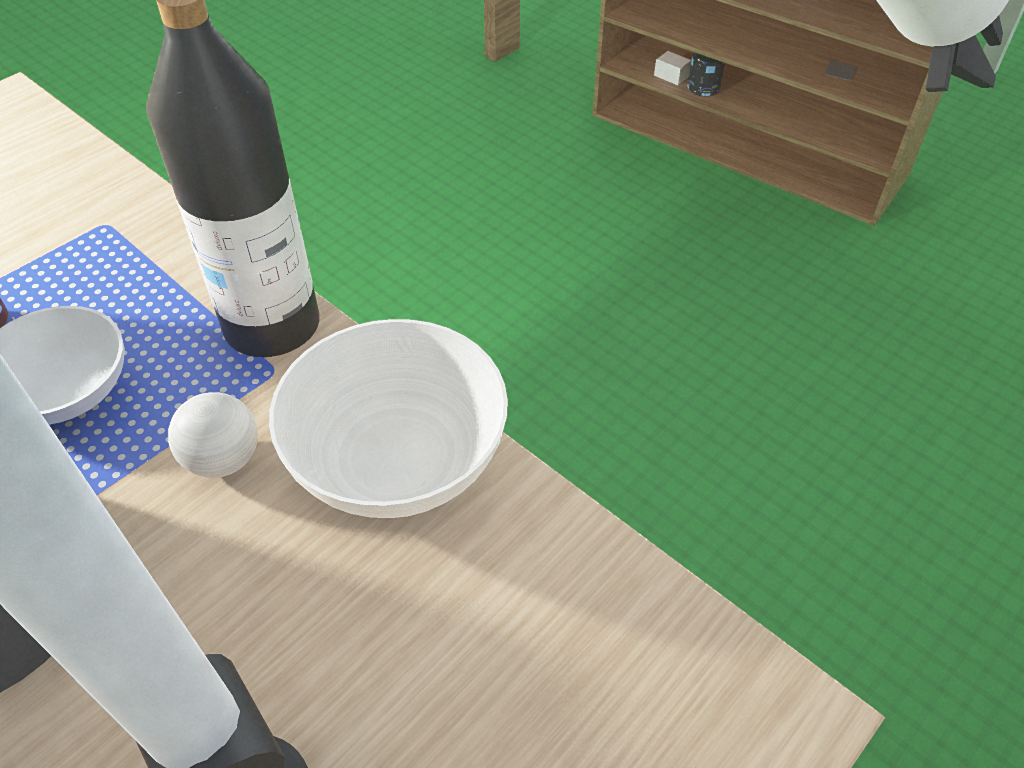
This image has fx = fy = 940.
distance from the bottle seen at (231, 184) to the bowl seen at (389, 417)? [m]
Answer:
0.223
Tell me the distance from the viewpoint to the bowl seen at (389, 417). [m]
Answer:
0.782
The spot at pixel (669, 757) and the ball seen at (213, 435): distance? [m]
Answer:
0.395
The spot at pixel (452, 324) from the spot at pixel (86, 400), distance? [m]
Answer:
1.278
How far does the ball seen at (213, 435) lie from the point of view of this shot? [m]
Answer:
0.702
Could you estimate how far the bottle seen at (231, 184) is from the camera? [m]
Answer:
0.688
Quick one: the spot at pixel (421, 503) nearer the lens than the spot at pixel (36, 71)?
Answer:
Yes.
